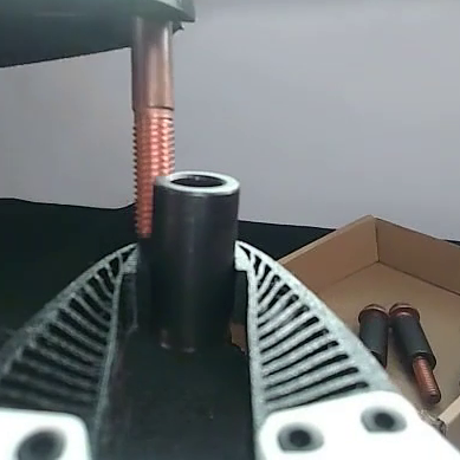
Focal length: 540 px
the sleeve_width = 2.2 centimetres
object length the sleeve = 4.4 centimetres
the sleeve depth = 12.0 centimetres
